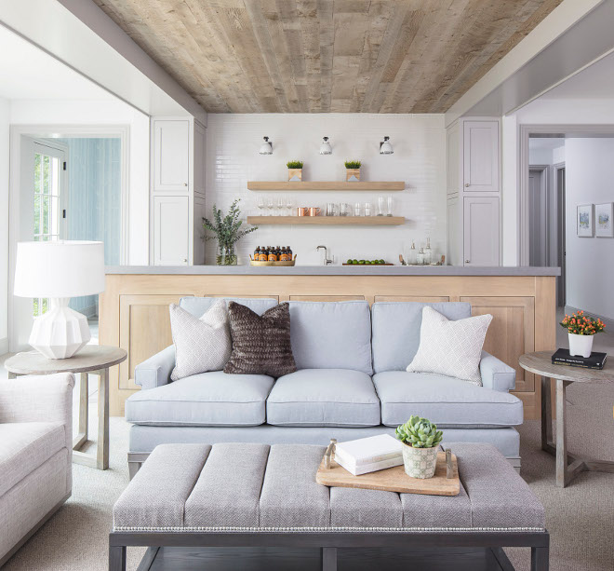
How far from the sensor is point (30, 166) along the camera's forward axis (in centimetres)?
653

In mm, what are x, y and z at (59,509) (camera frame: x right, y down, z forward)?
(-1133, 1020, 2662)

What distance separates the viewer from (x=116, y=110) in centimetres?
629

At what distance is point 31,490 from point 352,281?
2.43 meters

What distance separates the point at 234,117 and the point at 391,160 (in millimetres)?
1854

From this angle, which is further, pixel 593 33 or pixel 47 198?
pixel 47 198

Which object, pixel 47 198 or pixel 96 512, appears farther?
pixel 47 198

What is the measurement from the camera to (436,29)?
13.1ft

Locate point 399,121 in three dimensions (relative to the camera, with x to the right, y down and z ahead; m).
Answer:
(1.05, -1.86, 6.64)

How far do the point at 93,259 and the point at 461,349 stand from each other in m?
2.05

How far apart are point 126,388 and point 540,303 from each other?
294cm

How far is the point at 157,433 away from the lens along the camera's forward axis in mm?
2898

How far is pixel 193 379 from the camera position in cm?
312

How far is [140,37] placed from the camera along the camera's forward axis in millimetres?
4164

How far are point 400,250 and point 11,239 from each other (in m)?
4.30

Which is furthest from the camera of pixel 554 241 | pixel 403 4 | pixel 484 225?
pixel 554 241

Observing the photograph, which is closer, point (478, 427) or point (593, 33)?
point (478, 427)

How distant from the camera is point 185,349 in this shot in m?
3.27

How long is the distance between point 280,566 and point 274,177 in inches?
203

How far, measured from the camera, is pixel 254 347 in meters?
3.30

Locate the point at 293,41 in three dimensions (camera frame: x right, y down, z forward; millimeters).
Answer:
(-98, -1763, 4215)

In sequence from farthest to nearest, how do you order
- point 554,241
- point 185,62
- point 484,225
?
point 554,241 > point 484,225 > point 185,62

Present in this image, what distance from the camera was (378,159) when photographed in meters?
6.68
